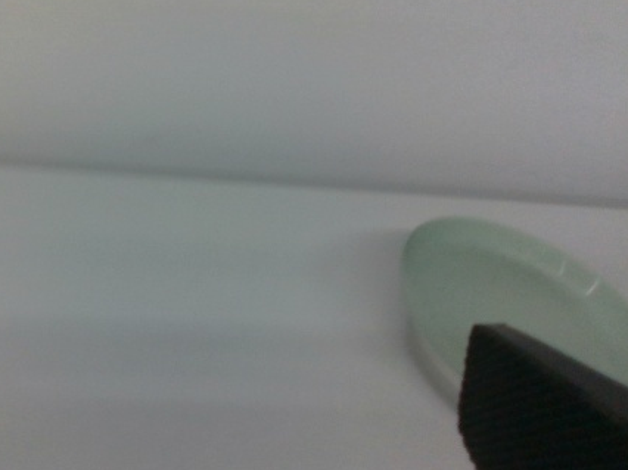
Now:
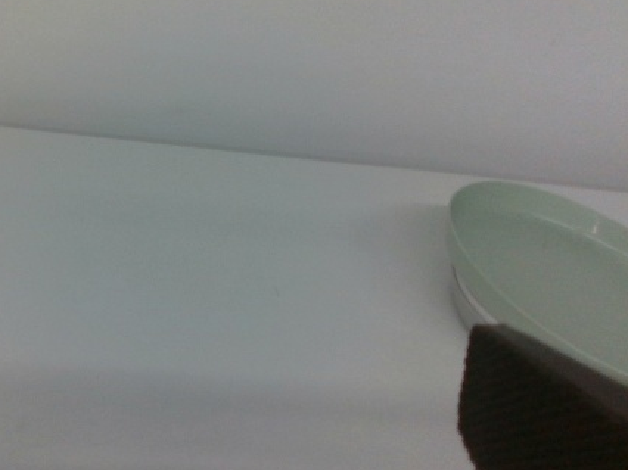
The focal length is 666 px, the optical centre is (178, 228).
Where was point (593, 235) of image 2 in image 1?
[548, 266]
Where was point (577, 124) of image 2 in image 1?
[538, 150]
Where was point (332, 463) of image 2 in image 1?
out of view
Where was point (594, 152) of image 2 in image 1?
[556, 176]
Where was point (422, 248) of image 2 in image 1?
[383, 288]
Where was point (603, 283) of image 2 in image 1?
[554, 320]
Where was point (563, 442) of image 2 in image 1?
on the gripper
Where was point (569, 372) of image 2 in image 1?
on the gripper
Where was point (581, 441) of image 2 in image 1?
on the gripper
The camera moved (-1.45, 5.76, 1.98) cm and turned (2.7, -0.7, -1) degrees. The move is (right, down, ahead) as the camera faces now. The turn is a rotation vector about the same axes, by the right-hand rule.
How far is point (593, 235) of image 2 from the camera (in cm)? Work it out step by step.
In image 1: (548, 266)
Lens distortion: small
With the camera's turn undone = (548, 266) rotated by (-2.7, 0.7, 1) degrees = (559, 305)
Shift in y = 305 − 235 = 70 px
Pixels from centre = 305 − 228 = 77 px
Depth = (focal length × move down − pixels from centre × move ahead) / shift = (666 × 5.76 − 77 × 1.98) / 70 = (3836.16 − 152.46) / 70 = 3683.7 / 70 = 52.6 cm
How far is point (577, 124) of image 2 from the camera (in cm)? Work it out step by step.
In image 1: (538, 150)
Lens distortion: small
With the camera's turn undone = (538, 150) rotated by (-2.7, 0.7, 1) degrees = (548, 188)
Shift in y = 188 − 124 = 64 px
Pixels from centre = 188 − 228 = -40 px
Depth = (focal length × move down − pixels from centre × move ahead) / shift = (666 × 5.76 − (-40) × 1.98) / 64 = (3836.16 − (-79.2)) / 64 = 3915.36 / 64 = 61.2 cm
